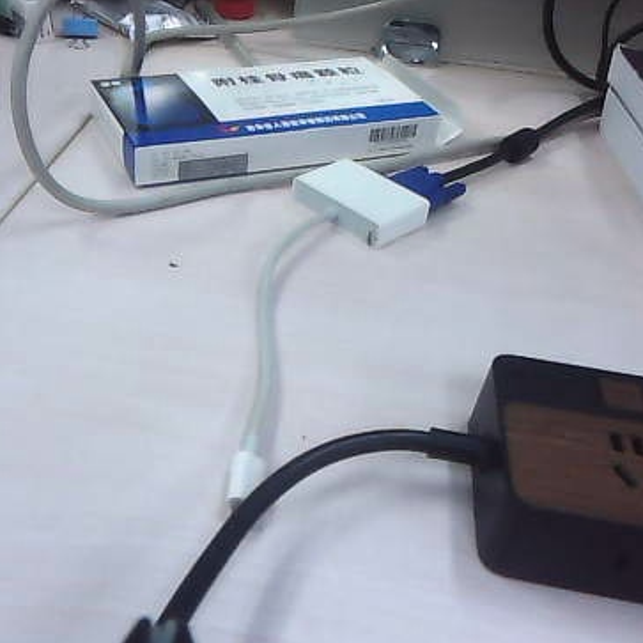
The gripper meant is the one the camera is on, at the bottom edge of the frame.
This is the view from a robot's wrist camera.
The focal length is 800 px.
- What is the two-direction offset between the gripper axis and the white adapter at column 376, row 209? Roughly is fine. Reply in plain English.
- Move the gripper 7 cm to the right and 7 cm down.
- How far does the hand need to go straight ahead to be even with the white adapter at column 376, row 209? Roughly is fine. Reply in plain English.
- That'd be 31 cm.
